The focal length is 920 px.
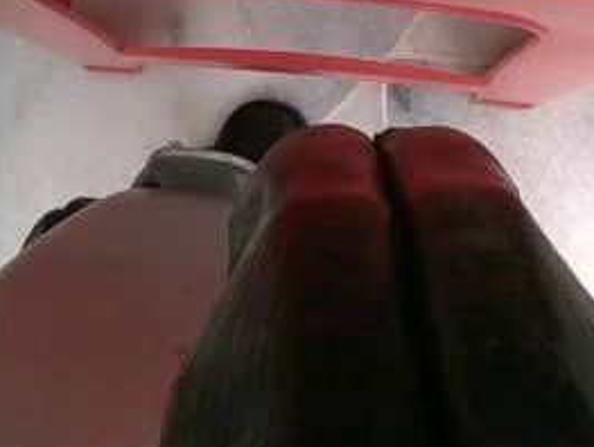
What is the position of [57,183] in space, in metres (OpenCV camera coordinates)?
(-0.165, -0.029, 0.640)

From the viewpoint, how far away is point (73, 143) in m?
0.634

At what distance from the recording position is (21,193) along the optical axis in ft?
2.107

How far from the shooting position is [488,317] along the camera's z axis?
0.065 meters

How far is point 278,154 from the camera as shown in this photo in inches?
3.65

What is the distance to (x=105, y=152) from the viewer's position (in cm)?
63.4

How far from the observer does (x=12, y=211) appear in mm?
645

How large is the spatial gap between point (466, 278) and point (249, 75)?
56.5 cm

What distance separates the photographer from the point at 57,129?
2.075 feet

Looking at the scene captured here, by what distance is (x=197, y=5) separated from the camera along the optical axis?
2.014 ft

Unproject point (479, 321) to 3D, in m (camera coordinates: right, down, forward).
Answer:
(0.013, 0.007, 0.065)

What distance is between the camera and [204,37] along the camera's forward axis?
0.616 metres

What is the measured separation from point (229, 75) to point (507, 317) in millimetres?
570

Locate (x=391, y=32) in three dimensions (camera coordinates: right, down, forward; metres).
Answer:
(0.064, -0.130, 0.611)
